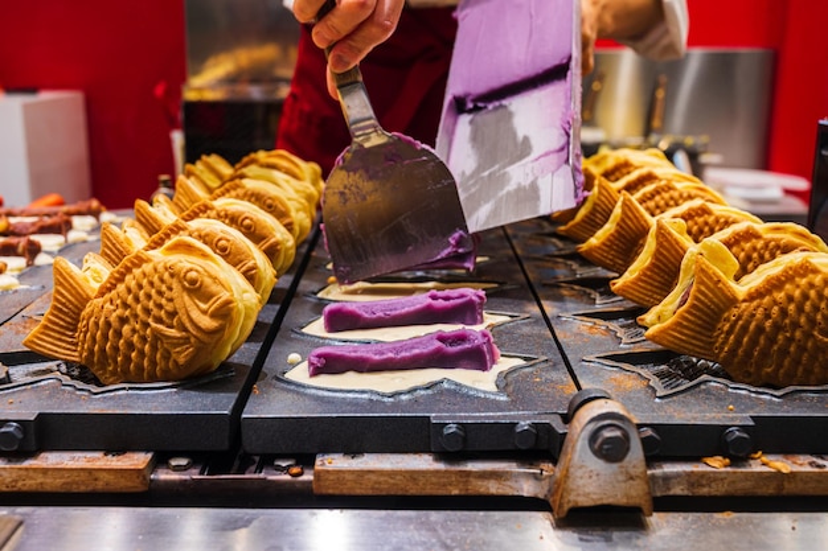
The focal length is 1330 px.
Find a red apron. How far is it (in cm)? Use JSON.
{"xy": [385, 82], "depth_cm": 138.1}
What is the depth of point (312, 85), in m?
1.422
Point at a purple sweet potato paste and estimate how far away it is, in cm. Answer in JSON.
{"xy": [410, 354], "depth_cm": 80.0}
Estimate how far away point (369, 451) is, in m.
0.729
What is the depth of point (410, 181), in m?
0.934
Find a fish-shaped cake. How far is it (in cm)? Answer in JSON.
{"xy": [148, 313], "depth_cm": 76.8}
